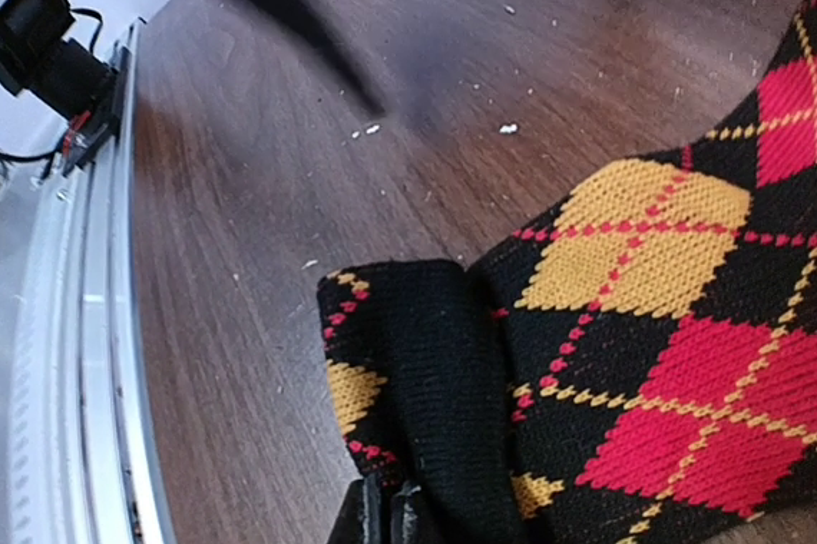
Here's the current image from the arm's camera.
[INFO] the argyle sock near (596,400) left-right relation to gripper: right
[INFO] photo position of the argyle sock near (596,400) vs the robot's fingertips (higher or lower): higher
